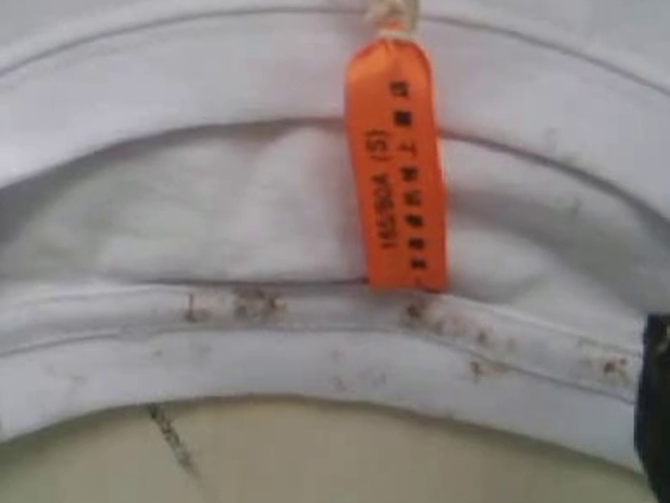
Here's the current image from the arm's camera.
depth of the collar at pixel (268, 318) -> 15.8 cm.
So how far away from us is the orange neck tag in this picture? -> 13.5 cm.
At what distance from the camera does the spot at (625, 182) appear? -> 14.5 cm.
